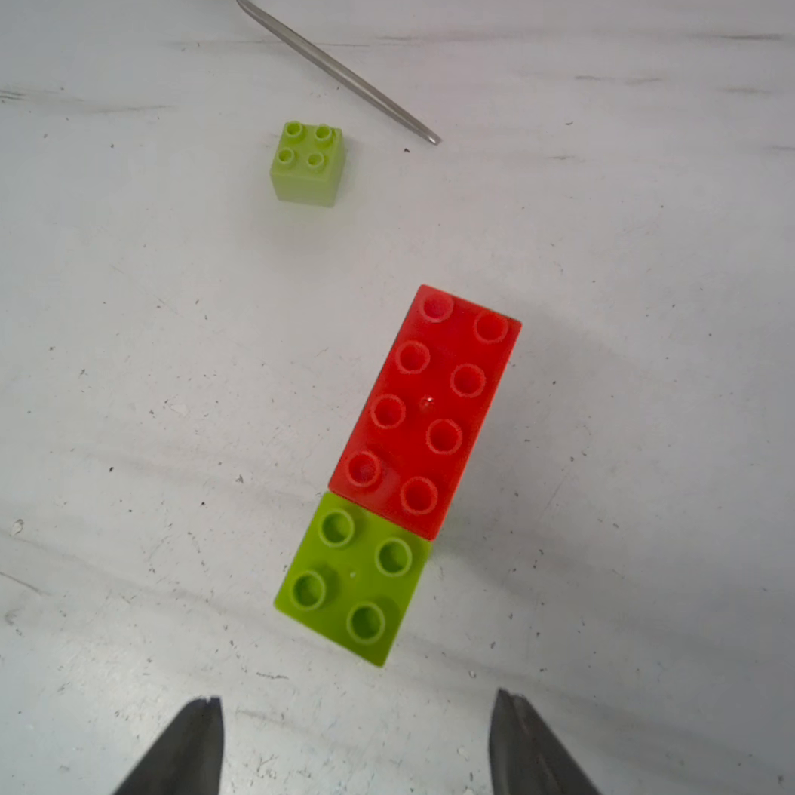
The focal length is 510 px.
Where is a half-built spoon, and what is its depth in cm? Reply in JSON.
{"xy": [422, 411], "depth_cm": 13.9}
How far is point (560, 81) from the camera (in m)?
0.281
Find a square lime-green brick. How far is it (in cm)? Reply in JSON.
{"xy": [357, 582], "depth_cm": 12.7}
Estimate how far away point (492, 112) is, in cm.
28.0
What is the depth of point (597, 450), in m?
0.225
